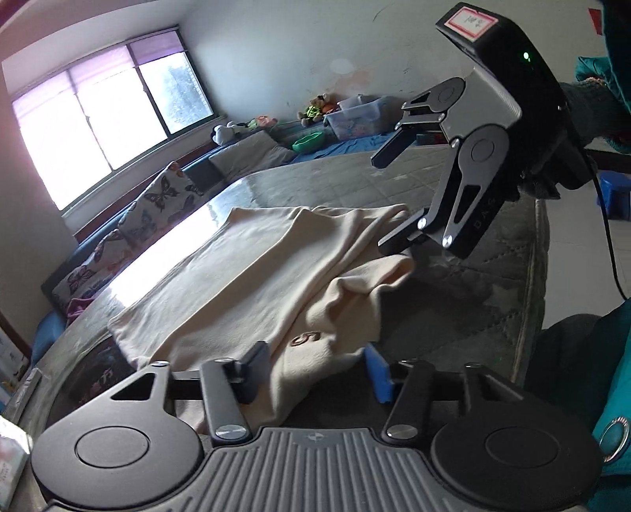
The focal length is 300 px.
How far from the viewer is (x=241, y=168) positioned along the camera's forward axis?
2.123m

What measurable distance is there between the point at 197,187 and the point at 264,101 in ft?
3.990

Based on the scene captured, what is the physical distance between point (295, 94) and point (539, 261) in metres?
2.667

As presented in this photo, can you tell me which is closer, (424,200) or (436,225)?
(436,225)

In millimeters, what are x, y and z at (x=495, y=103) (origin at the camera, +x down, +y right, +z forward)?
(-109, 111, 134)

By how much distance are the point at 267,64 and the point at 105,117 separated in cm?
164.0

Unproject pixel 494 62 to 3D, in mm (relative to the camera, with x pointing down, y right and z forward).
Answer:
(-108, 89, 96)

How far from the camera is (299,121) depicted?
7.528 ft

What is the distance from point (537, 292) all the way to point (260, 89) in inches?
116.77

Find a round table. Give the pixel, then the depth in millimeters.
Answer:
[492,275], 178 millimeters

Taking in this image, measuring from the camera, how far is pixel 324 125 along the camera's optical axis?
82.35 inches

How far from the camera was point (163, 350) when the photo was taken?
20.7 cm

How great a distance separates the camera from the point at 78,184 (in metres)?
1.889

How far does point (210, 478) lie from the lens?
0.046m

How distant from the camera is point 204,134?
2.698 meters

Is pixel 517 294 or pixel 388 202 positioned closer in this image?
pixel 517 294

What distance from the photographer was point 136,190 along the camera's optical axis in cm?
201.7

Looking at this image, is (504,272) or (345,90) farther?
(345,90)
